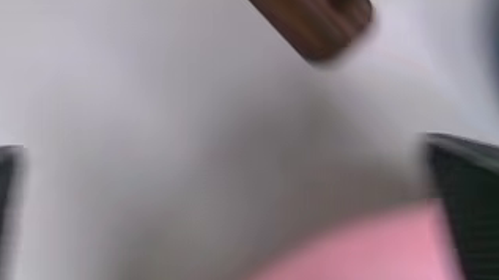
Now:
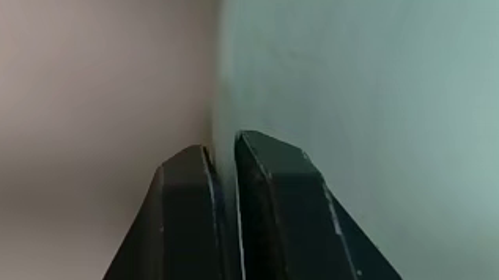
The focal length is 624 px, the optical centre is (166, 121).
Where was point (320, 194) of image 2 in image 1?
on the gripper
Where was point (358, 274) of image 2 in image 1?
on the gripper
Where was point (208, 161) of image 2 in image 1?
on the gripper
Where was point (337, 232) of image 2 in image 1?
on the gripper
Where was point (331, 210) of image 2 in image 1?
on the gripper
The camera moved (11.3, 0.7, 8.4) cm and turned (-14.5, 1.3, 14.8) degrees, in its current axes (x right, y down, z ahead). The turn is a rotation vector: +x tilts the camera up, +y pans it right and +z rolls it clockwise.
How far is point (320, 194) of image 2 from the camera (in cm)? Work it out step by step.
Match in image 1: it moves with the camera, so can't triangulate
Depth by eye: about 7.5 cm
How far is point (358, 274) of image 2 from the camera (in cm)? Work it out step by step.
Match in image 1: it moves with the camera, so can't triangulate
Depth by eye: about 6.7 cm
